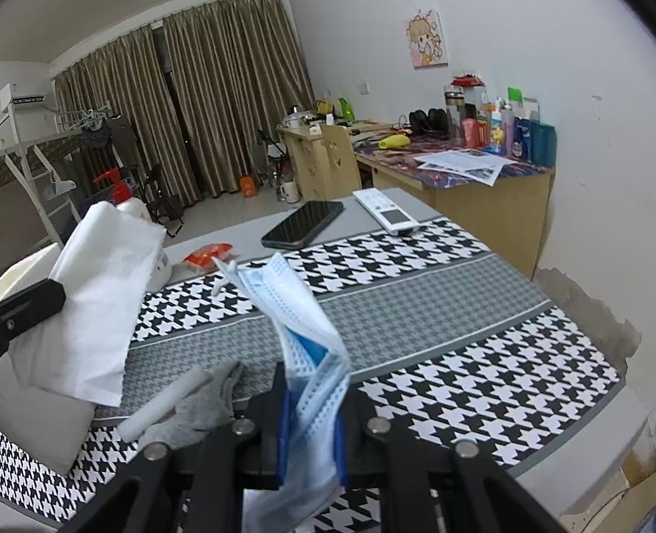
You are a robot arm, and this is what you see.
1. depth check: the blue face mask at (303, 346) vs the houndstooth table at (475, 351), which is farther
houndstooth table
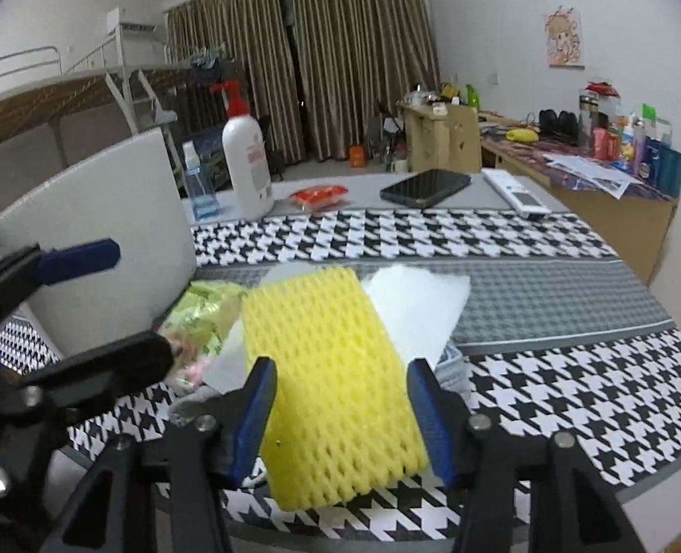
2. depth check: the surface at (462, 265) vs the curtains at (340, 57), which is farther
curtains at (340, 57)
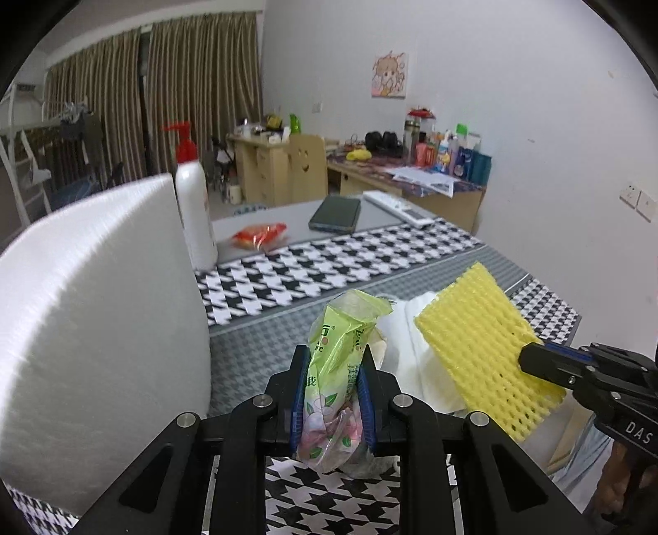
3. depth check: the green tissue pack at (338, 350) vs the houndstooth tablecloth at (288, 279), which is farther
houndstooth tablecloth
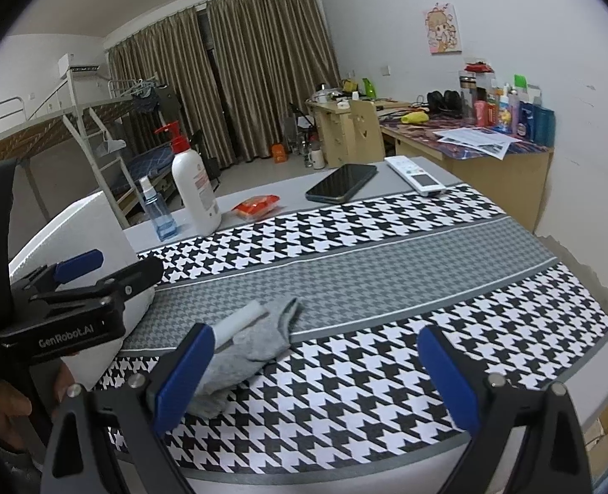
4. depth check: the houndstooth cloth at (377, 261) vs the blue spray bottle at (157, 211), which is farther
blue spray bottle
